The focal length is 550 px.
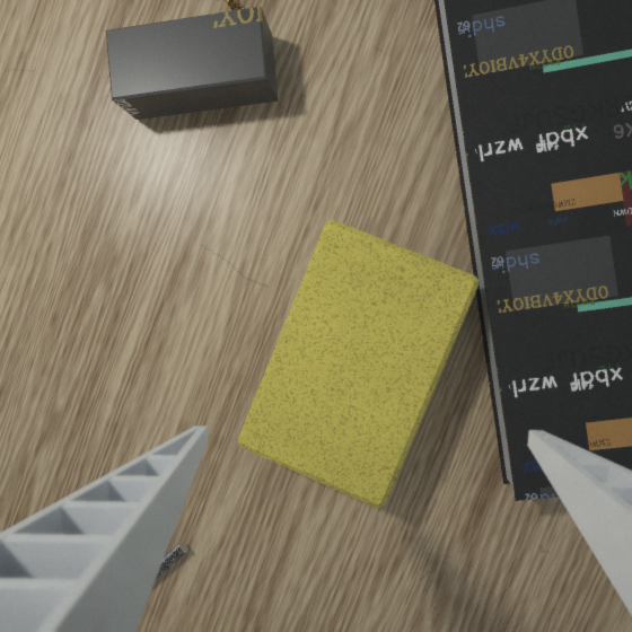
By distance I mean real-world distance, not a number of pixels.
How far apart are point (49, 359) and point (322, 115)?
0.159 m

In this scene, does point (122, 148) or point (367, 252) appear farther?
point (122, 148)

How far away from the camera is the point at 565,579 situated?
217 millimetres

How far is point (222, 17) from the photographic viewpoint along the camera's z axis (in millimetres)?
207

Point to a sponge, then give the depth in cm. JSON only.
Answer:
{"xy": [357, 362], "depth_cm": 19.9}

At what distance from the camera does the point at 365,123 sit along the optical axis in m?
0.224

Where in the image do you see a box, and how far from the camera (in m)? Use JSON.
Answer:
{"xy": [192, 63], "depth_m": 0.208}

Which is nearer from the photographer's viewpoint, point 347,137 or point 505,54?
point 505,54

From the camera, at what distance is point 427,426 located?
0.223 meters

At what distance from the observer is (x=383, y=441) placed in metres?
0.198

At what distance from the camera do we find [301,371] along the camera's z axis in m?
0.201

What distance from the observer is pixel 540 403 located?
0.649 feet

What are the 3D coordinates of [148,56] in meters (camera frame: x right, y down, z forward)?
(-0.064, -0.100, 0.210)

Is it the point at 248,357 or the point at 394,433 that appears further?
the point at 248,357

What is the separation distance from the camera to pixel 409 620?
0.737 ft

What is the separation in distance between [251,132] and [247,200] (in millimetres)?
28

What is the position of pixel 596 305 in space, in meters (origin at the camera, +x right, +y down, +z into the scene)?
(0.100, -0.004, 0.195)

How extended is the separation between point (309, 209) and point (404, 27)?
0.083 metres

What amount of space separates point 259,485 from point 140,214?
12.6 cm
